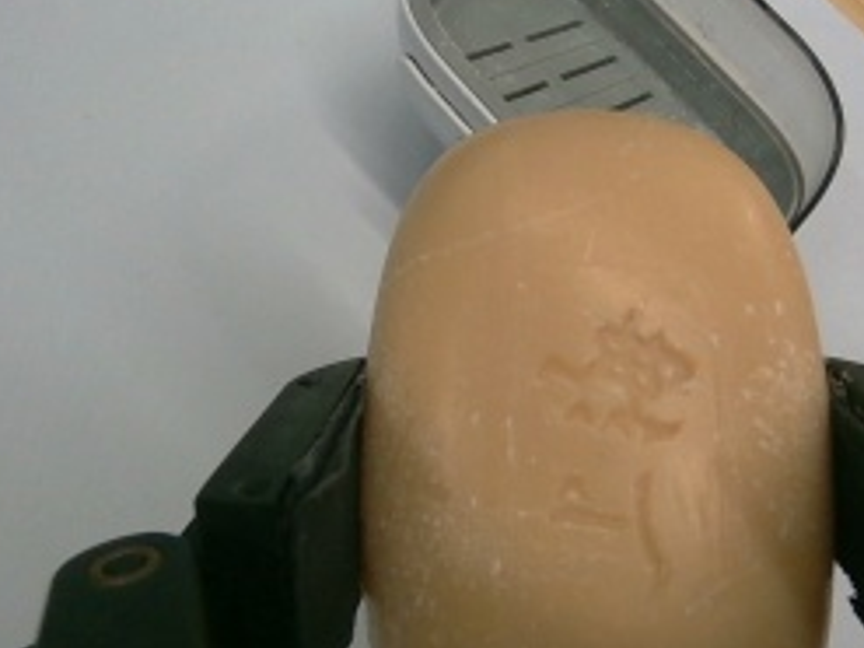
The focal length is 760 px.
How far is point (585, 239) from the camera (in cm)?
8.2
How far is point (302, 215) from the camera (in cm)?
23.0
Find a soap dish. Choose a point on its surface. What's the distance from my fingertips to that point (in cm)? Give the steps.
Where the fingertips would meet: at (590, 415), depth ≈ 11.2 cm
Soap dish: at (613, 43), depth ≈ 23.4 cm
Ahead = object depth - fingertip depth = 23.4 - 11.2 = 12.2 cm
Right of the fingertips ≈ 1.7 cm
Down from the fingertips ≈ -10.7 cm
Straight-line distance = √(ahead² + right² + down²) = √(12.2² + 1.7² + (-10.7)²) = 16.3 cm
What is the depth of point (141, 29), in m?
0.242
